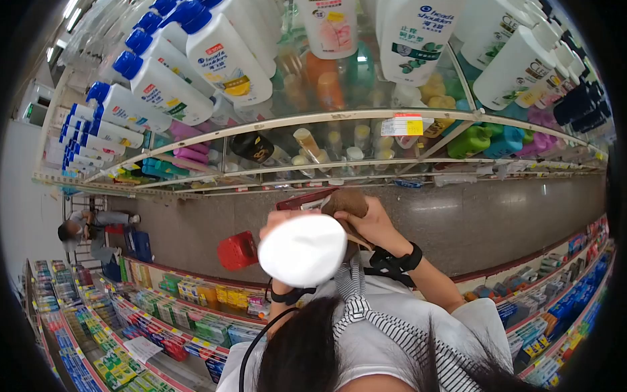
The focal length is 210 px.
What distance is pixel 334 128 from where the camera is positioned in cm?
85.9

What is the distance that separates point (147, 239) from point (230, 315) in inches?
53.03

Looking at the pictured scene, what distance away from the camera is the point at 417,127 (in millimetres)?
277

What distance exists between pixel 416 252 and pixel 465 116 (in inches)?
9.93

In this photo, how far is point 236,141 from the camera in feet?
1.667

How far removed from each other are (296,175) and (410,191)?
0.782 metres

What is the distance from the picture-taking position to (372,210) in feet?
1.100

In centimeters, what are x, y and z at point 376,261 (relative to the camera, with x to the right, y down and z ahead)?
(11.7, 12.1, 35.3)

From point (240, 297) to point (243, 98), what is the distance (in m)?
1.292

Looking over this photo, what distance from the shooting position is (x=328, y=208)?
356 millimetres

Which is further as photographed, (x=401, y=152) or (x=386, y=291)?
(x=401, y=152)

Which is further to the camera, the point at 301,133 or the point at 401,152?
the point at 401,152

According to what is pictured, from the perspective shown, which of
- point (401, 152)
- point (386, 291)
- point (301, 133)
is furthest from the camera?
point (401, 152)

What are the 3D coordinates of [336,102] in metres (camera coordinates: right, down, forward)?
(0.064, -0.252, 0.511)

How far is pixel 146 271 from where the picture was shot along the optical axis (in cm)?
137.0

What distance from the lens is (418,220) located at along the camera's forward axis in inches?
52.56

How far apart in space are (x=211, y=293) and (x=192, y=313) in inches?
10.70

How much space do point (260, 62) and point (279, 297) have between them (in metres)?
0.397

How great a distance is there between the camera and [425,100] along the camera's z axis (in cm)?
46.8

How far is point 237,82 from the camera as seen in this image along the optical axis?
0.251 meters

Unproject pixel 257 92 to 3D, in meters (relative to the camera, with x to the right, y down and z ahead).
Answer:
(-0.090, -0.169, 0.295)

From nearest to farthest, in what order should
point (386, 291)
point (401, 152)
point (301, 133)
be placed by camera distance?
1. point (386, 291)
2. point (301, 133)
3. point (401, 152)
